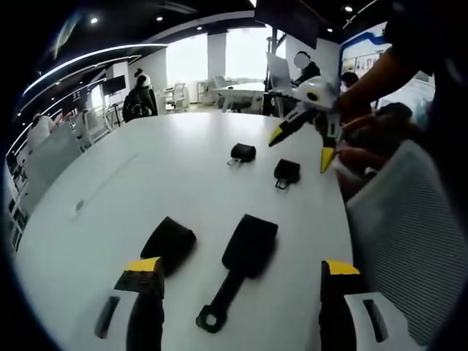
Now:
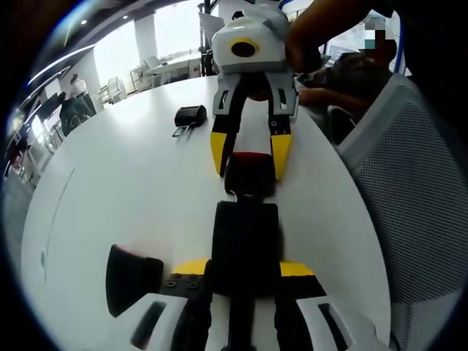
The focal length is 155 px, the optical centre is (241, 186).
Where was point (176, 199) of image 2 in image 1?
[218, 206]
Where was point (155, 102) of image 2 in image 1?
[215, 126]
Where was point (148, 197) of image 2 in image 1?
[199, 199]
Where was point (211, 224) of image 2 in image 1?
[235, 227]
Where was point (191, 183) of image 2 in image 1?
[231, 199]
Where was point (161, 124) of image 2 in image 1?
[218, 149]
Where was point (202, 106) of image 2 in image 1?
[253, 147]
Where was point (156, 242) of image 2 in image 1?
[195, 226]
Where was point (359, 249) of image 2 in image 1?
hidden
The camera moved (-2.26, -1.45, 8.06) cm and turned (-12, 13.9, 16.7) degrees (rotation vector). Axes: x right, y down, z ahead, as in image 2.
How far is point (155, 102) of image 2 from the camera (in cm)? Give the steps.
Same point in image 1: (215, 126)
Lens distortion: too large to triangulate
Depth by eye: about 35.0 cm
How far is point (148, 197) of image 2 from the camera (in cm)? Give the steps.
Same point in image 1: (199, 199)
Lens distortion: too large to triangulate
Depth by eye: about 16.0 cm
